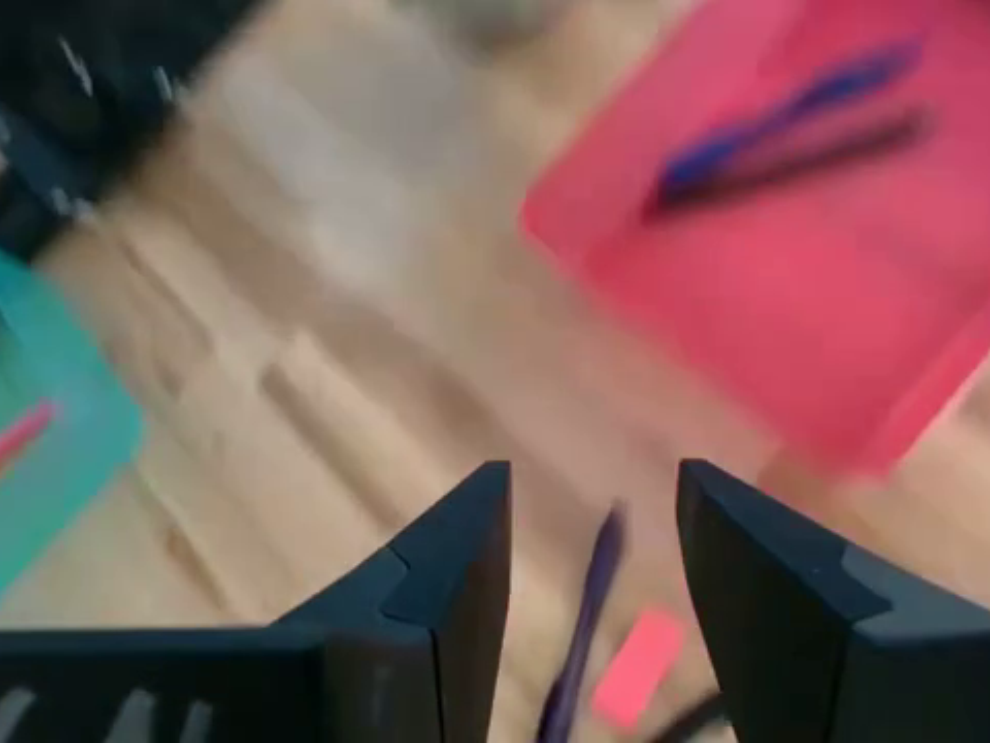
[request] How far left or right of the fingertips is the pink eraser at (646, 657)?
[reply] right 1.5 in
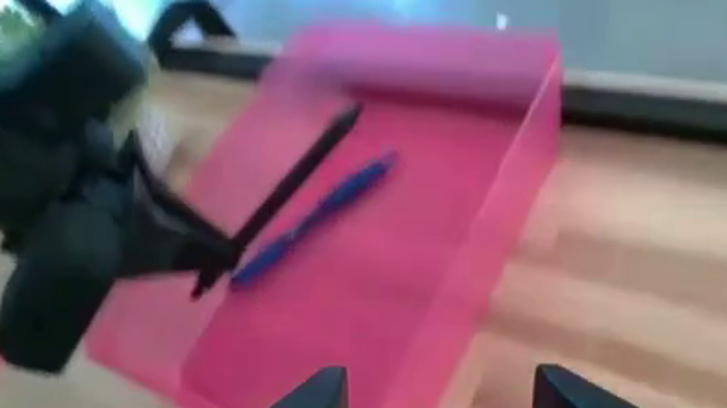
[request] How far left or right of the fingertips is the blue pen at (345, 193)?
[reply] left 1.6 in
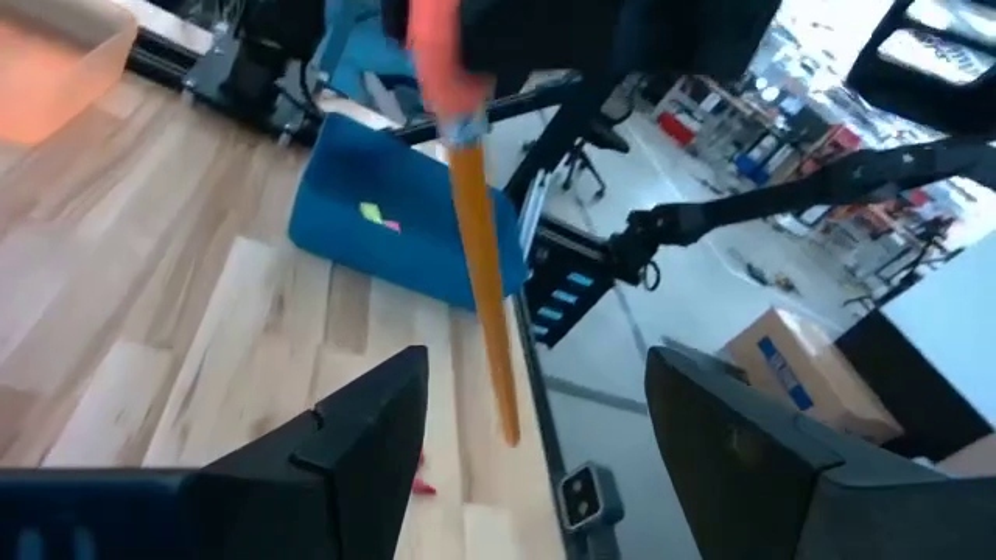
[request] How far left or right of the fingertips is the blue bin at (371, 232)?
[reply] left 5.5 in
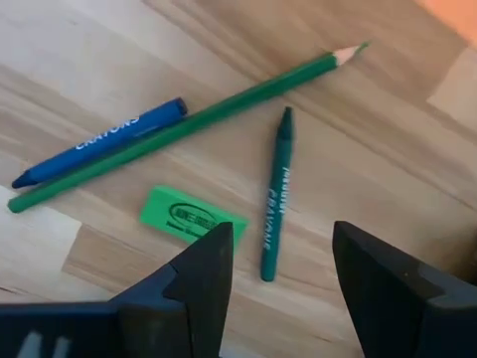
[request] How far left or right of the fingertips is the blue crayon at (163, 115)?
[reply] left 2.0 in
